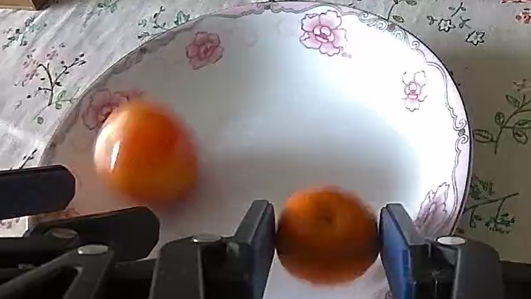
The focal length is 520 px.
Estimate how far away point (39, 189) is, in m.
0.179
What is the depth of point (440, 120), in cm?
19.7
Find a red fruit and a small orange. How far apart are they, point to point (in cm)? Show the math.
Red fruit: at (146, 162), depth ≈ 19.3 cm
Small orange: at (329, 235), depth ≈ 13.4 cm
Difference in the image plane ≈ 7.1 cm
Depth difference = 19.3 - 13.4 = 5.9 cm
Total distance = √(difference in the image plane² + depth difference²) = √(7.1² + 5.9²) = 9.2 cm
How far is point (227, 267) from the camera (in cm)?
9.7
